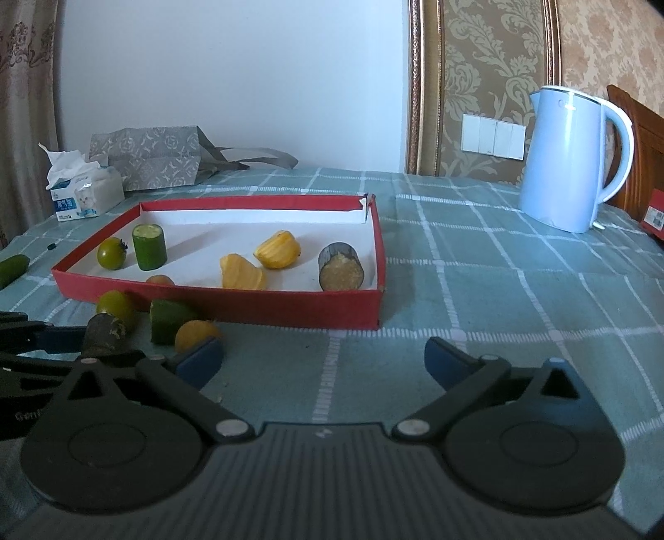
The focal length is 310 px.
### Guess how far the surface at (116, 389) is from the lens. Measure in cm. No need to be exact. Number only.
6

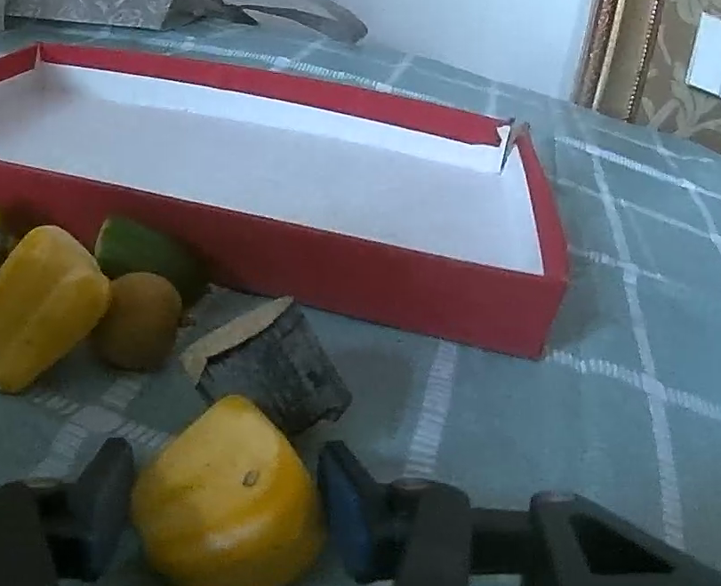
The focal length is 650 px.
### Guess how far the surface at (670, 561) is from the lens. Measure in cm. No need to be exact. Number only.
7

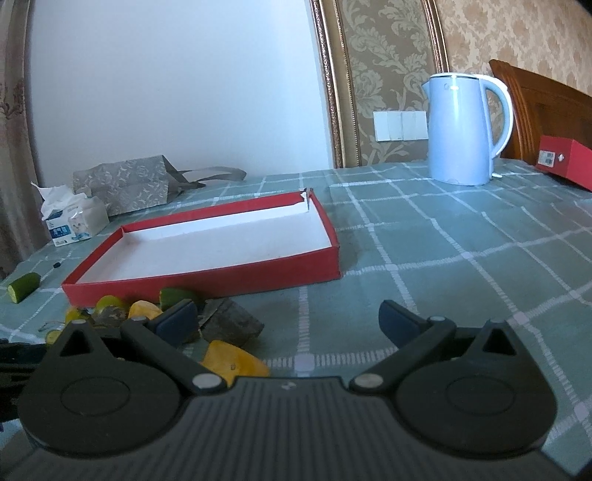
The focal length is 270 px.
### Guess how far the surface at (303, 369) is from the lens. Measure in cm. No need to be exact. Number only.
17

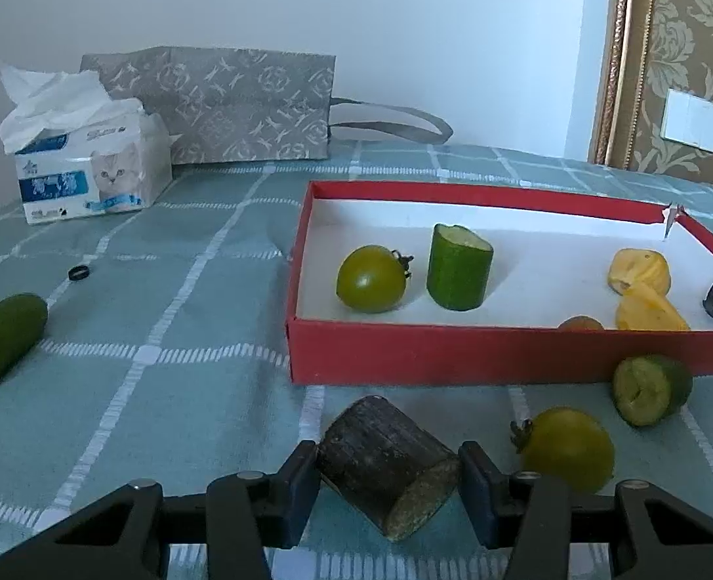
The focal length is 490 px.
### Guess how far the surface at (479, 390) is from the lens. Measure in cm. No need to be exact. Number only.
21

